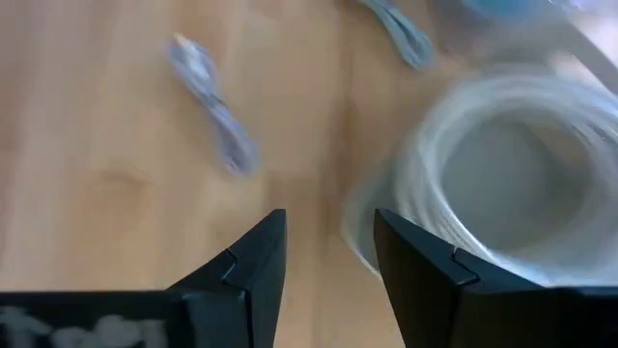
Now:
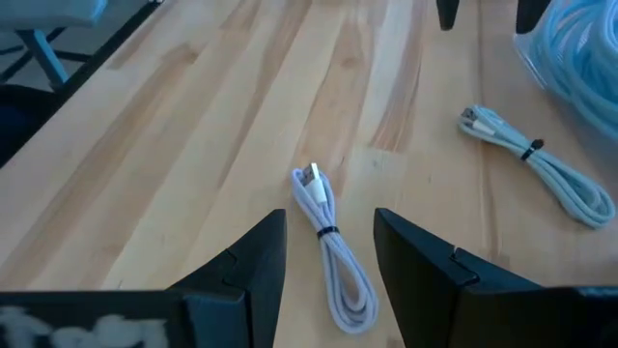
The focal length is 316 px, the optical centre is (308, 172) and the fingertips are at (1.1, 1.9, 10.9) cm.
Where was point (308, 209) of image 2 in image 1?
[191, 85]
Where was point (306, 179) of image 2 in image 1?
[186, 59]
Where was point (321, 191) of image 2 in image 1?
[202, 70]
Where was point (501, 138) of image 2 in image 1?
out of view
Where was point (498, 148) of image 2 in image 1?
[357, 1]
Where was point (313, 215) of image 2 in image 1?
[198, 92]
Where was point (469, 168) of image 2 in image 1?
[330, 27]
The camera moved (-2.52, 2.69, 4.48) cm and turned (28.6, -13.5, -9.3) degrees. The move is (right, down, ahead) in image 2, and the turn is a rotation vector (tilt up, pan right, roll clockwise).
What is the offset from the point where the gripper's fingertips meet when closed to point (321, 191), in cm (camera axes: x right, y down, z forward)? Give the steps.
In image 1: (202, 70)
Lens distortion: small
Without the rotation = (202, 70) rotated by (-28.6, 13.5, 9.3) degrees = (287, 224)
Disparity in x = 287 - 321 = -34 px
Pixels from centre = 287 - 308 = -21 px
Depth = (focal length * move right - pixels from centre * move ahead) / disparity = (316 * (-2.52) - (-21) * 4.48) / (-34) = (-796.32 - (-94.08)) / (-34) = -702.24 / (-34) = 20.7 cm
Right of the camera = (x - centre x) * depth / focal length = (321 - 308) * 20.7 / 316 = 0.9 cm
Down from the camera = (y - centre y) * depth / focal length = (191 - 172) * 20.7 / 316 = 1.2 cm
From the fingertips = (right, down, depth) - fingertips = (0.9, 1.2, 20.7) - (1.1, 1.9, 10.9) = (-0.2, -0.7, 9.8) cm
Between the fingers? no
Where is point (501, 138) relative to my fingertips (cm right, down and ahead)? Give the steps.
In image 1: out of view, so can't triangulate
Depth by eye ≈ 22.9 cm
Right of the camera = (x - centre x) * depth / focal length = (501 - 308) * 22.9 / 316 = 14.0 cm
Down from the camera = (y - centre y) * depth / focal length = (138 - 172) * 22.9 / 316 = -2.5 cm
From the fingertips = (right, down, depth) - fingertips = (14.0, -2.5, 22.9) - (1.1, 1.9, 10.9) = (12.9, -4.4, 12.0) cm
Between the fingers? no
